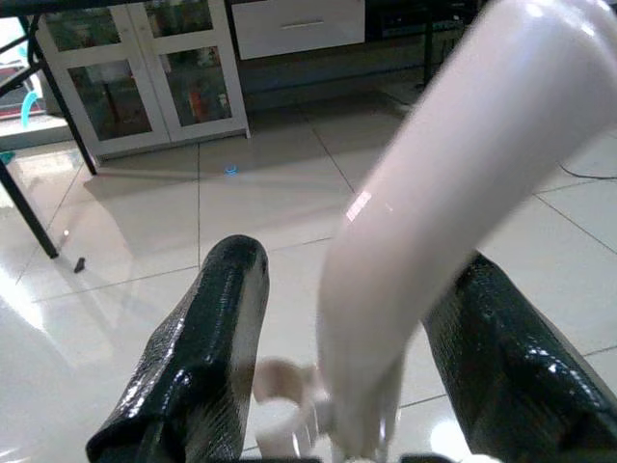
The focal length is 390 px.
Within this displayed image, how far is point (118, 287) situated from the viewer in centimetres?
105.8

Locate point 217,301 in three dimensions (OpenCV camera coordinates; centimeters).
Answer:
(-1.6, 1.3, 6.8)

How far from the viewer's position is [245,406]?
2.61 inches

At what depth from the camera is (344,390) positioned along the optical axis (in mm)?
84

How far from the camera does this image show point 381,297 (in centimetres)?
6.6

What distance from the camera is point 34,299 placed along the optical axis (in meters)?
1.061

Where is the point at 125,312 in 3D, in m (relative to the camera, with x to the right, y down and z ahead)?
(-0.462, 0.210, 0.987)

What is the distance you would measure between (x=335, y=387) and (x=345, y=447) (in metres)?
0.023

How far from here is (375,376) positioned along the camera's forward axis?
0.268 ft

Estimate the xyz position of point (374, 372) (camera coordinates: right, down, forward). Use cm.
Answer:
(1.3, 3.0, 8.0)

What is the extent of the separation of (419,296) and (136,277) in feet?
3.739

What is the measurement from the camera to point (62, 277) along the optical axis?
3.673 ft

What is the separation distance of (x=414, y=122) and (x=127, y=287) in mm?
1123

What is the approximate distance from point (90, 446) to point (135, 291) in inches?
42.35

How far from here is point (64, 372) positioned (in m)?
0.870

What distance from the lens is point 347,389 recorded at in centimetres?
8.4

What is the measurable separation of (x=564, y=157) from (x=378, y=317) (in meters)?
0.043
